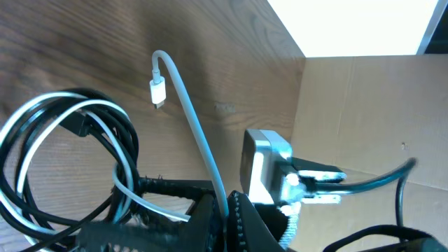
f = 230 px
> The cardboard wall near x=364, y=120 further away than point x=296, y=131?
no
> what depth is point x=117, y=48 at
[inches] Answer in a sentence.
That's 11.3 inches.
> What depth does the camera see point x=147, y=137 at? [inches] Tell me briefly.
About 13.6 inches from the camera.
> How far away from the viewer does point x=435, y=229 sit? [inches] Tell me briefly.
Approximately 26.5 inches.
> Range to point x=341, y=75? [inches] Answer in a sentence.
The depth is 33.4 inches.
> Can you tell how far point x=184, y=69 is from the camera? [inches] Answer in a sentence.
I'd estimate 15.3 inches.
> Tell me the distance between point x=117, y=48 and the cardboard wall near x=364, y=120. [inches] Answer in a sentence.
That's roughly 31.9 inches.
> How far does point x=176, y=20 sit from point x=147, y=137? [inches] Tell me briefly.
Roughly 7.4 inches.
